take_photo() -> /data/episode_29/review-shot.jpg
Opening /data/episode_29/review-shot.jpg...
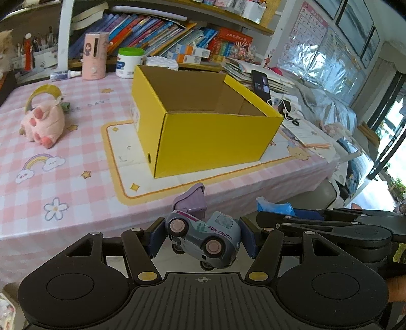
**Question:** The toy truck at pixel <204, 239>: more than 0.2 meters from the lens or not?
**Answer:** Nope

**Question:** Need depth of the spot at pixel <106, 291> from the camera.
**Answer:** The spot at pixel <106, 291> lies at roughly 0.048 meters from the camera.

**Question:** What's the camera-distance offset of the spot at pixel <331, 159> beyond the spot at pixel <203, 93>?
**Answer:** Measured from the camera, the spot at pixel <331, 159> sits behind the spot at pixel <203, 93> by 0.129 meters.

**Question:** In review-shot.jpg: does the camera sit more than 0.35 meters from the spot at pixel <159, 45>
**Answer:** Yep

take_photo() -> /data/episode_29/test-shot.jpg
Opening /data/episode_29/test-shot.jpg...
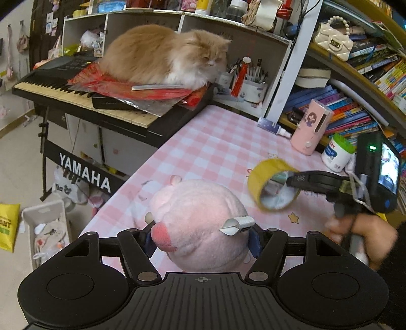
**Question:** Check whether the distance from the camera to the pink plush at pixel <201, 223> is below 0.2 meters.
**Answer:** Yep

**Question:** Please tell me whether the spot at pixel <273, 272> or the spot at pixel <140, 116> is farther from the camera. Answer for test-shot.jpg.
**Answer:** From the camera's viewpoint, the farther of the spot at pixel <273, 272> and the spot at pixel <140, 116> is the spot at pixel <140, 116>.

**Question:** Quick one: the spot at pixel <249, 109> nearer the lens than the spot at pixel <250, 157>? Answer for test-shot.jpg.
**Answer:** Nope

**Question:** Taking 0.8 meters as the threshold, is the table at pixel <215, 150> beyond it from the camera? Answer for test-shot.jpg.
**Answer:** Nope

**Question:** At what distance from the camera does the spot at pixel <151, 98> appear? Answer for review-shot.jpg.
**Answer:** The distance between the lens and the spot at pixel <151, 98> is 0.256 meters.

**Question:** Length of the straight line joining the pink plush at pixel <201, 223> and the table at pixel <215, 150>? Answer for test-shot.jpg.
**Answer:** The estimated distance from the table at pixel <215, 150> to the pink plush at pixel <201, 223> is 0.322 meters.

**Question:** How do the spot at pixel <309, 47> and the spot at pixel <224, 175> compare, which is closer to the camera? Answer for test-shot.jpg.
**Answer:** Between the spot at pixel <309, 47> and the spot at pixel <224, 175>, the lens is nearest to the spot at pixel <224, 175>.

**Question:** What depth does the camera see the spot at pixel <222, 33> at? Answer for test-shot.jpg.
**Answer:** The spot at pixel <222, 33> has a depth from the camera of 0.692 meters.

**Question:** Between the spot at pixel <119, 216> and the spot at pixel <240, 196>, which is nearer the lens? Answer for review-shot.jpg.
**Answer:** Comparing the spot at pixel <240, 196> with the spot at pixel <119, 216>, the nearer to the camera is the spot at pixel <119, 216>.

